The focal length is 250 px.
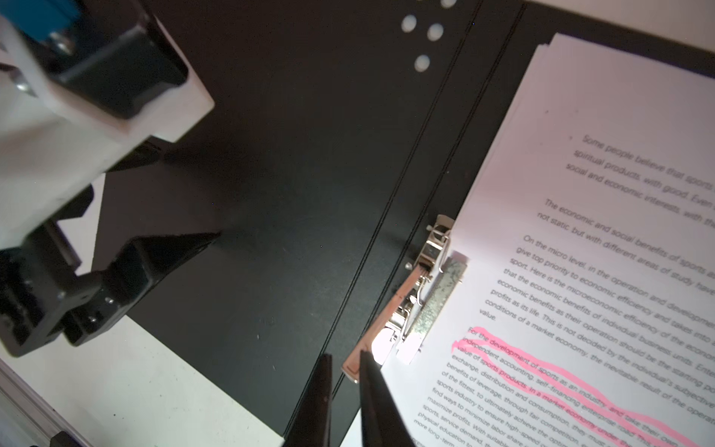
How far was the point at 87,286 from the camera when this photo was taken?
111mm

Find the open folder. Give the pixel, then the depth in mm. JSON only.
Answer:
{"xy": [288, 194], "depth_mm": 172}

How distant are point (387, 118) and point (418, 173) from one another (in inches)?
1.40

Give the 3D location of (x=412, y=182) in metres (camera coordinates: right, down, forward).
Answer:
(0.032, -0.023, 0.152)

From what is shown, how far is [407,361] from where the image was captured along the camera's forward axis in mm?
168

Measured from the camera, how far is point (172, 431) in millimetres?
240

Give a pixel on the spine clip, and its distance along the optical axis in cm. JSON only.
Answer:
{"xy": [429, 279], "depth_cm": 15.3}

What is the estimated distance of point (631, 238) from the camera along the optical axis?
13.1 cm

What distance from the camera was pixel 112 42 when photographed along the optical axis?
76 millimetres

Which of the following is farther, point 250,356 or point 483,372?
point 250,356

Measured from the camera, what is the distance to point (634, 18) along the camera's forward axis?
12.0 cm

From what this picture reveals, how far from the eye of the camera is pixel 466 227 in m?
0.148

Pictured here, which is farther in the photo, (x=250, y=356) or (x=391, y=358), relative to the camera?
(x=250, y=356)

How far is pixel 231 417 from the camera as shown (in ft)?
0.710

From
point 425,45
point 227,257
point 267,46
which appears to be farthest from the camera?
point 227,257

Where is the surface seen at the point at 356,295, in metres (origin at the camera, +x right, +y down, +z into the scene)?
(-0.002, 0.046, 0.171)

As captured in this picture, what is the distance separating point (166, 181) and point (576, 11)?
0.275m

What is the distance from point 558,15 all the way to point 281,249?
7.65 inches

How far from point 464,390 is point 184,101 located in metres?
0.209
